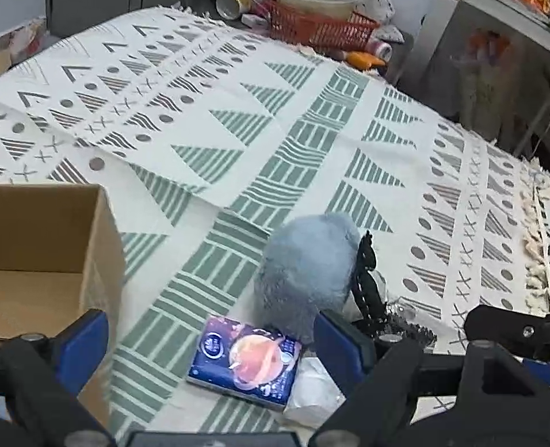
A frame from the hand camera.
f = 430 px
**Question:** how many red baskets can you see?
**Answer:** there's one red basket.

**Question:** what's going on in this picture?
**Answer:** a gripper with blue pads is held over a patterned cloth with a few small items and a cardboard box on it.

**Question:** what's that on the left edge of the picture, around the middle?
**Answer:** an open cardboard box

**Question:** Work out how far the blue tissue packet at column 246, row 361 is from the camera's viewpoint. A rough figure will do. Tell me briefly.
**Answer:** The depth is 11 inches.

